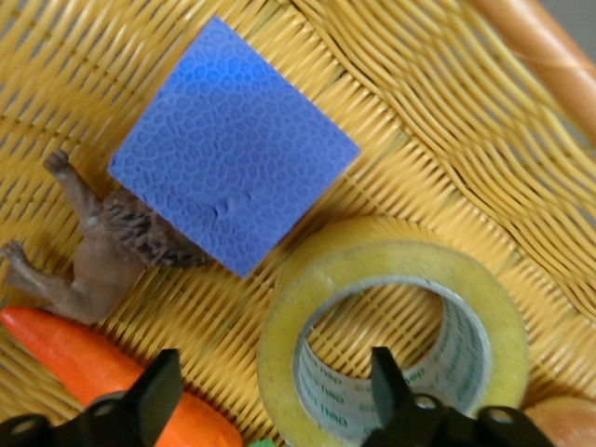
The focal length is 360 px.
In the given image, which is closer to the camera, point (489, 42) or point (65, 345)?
point (489, 42)

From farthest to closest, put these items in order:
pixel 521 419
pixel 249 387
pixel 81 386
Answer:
pixel 249 387
pixel 81 386
pixel 521 419

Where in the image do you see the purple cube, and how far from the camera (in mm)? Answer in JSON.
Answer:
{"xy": [234, 158], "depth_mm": 112}

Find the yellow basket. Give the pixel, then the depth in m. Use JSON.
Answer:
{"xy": [467, 94], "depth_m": 0.133}

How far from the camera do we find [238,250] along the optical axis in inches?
4.64

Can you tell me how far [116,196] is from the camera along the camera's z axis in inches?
5.99

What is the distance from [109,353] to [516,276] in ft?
0.69

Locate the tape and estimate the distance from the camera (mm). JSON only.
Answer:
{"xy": [391, 325], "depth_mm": 193}

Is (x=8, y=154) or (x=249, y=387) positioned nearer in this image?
(x=8, y=154)

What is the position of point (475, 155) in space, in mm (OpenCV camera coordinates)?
(75, -30, 154)

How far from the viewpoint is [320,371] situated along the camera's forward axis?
7.45 inches

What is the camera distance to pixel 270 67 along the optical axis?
0.354 feet

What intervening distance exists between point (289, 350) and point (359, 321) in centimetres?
5.8

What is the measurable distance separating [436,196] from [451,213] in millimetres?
12

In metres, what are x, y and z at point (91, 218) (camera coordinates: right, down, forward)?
(-0.088, -0.003, 0.151)

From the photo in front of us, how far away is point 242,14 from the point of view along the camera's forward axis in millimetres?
157

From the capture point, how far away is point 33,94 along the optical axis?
13.7 cm

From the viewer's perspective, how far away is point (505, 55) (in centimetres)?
11.2

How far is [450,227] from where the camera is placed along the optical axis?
17.9 cm

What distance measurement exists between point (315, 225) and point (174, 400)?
3.88 inches

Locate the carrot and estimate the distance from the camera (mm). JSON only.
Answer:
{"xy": [94, 372], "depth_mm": 175}
